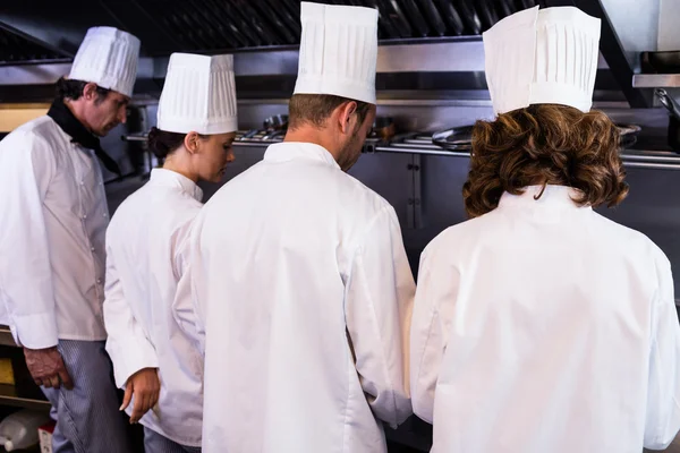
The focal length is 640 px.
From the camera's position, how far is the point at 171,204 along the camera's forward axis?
1.44 meters

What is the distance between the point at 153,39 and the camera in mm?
2248

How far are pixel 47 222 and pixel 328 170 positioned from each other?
3.18ft

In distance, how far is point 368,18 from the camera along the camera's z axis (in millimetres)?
1272

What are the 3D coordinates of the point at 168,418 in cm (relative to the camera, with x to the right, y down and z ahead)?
(-40, 45, 150)

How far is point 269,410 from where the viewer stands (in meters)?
1.16

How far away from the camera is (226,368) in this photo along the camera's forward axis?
122 centimetres

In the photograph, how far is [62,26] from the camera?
2205 mm

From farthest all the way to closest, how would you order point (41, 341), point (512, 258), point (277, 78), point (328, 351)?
1. point (277, 78)
2. point (41, 341)
3. point (328, 351)
4. point (512, 258)

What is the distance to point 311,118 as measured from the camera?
1232mm

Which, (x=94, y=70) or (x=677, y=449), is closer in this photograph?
(x=677, y=449)

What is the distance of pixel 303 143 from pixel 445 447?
593 millimetres

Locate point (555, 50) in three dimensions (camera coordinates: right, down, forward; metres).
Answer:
(0.33, -0.27, 0.99)

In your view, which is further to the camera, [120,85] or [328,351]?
[120,85]

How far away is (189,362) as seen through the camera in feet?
4.75

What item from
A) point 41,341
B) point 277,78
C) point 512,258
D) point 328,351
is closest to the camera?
point 512,258

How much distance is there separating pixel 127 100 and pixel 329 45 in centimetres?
92

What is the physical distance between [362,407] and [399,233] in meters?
0.32

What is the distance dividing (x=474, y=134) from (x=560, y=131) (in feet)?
0.48

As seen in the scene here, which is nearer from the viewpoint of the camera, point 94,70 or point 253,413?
point 253,413

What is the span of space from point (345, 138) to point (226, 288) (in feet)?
1.20

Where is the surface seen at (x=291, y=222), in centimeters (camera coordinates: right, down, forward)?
(-8, -1, 113)

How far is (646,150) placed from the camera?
156 cm
